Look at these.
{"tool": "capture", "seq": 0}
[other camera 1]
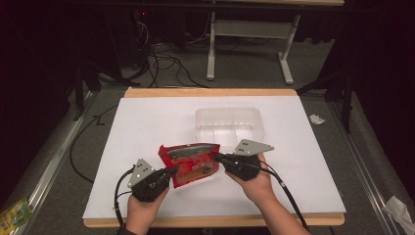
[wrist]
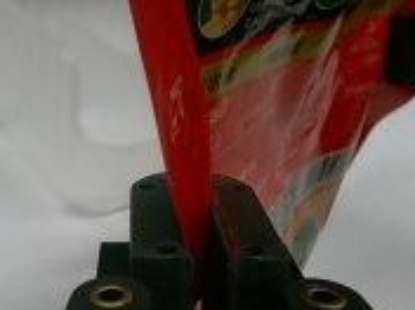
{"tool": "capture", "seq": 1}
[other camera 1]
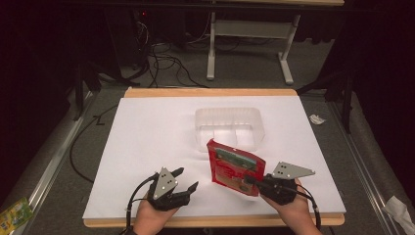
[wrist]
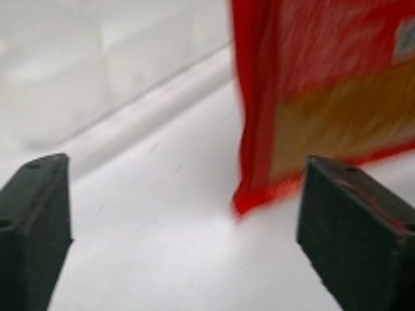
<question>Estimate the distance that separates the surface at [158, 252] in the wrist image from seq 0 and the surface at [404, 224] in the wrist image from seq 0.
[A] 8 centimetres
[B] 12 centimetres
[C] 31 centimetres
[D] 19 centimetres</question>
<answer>C</answer>
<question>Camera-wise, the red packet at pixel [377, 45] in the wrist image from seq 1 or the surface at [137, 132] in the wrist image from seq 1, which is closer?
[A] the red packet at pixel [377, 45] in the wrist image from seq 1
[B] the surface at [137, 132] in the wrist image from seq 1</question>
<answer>A</answer>
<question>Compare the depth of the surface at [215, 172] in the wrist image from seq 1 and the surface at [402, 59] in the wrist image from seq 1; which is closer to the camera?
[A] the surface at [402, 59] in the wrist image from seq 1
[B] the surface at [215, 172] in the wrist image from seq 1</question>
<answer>A</answer>
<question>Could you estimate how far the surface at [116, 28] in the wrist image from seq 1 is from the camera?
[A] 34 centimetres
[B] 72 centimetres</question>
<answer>A</answer>
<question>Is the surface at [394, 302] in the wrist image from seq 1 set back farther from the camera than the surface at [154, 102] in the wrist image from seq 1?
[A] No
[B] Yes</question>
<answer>A</answer>
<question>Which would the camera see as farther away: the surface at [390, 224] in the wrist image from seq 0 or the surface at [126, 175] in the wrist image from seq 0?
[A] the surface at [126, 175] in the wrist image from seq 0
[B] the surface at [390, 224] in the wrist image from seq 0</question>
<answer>B</answer>
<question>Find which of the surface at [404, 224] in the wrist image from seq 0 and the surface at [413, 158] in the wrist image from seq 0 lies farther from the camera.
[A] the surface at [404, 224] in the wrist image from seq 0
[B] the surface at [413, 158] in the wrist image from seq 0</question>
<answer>B</answer>
